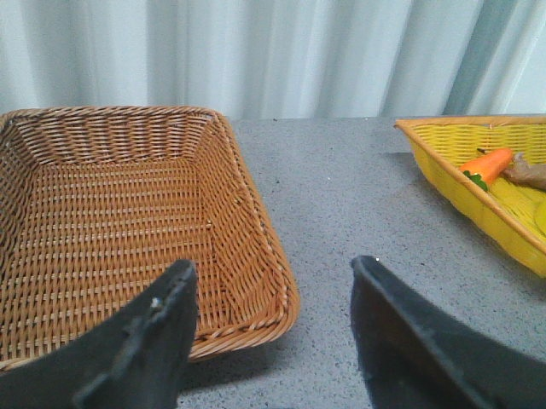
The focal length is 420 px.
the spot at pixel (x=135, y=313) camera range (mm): 79
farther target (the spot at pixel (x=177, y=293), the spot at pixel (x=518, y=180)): spot at pixel (x=518, y=180)
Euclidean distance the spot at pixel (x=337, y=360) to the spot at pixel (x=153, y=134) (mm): 322
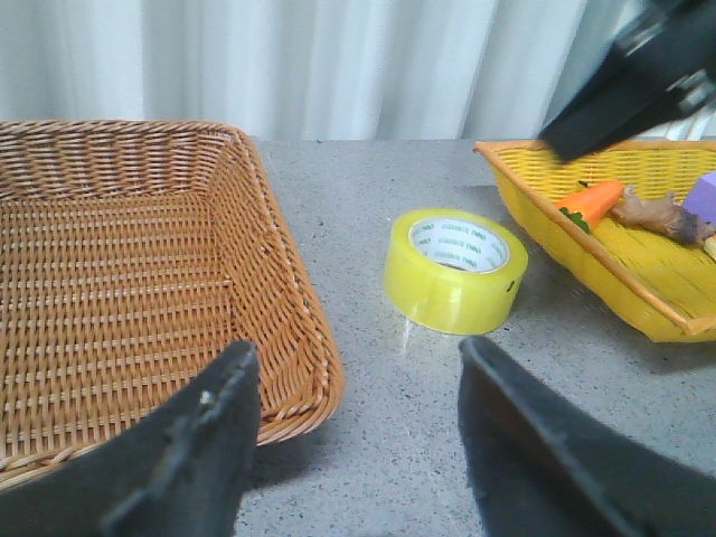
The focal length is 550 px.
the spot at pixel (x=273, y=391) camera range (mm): 314
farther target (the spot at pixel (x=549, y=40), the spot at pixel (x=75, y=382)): spot at pixel (x=549, y=40)
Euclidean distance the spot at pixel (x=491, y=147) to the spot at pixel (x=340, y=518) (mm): 396
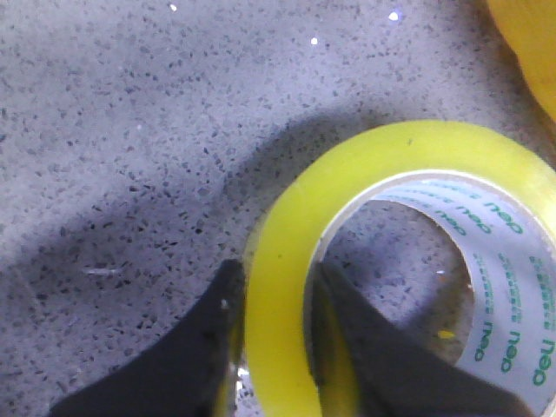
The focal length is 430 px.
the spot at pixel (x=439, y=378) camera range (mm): 61
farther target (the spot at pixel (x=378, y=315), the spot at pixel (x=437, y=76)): spot at pixel (x=437, y=76)
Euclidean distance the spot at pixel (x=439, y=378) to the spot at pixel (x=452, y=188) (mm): 84
